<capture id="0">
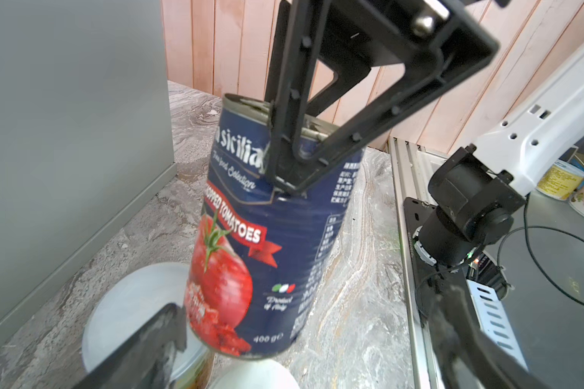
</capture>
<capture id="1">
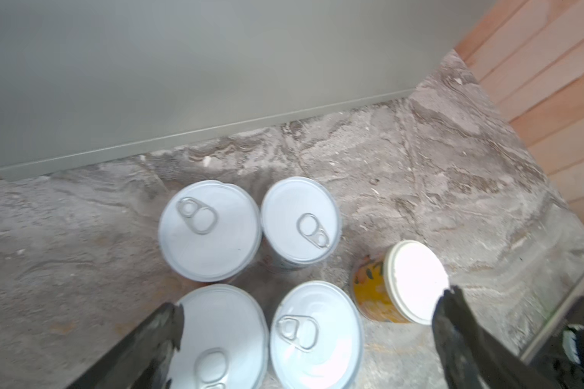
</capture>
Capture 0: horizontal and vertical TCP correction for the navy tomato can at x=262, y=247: left 1.7 centimetres; up 0.9 centimetres
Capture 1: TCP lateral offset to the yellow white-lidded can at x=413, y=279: right 9.8 centimetres
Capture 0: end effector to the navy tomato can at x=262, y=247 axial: 2.3 centimetres
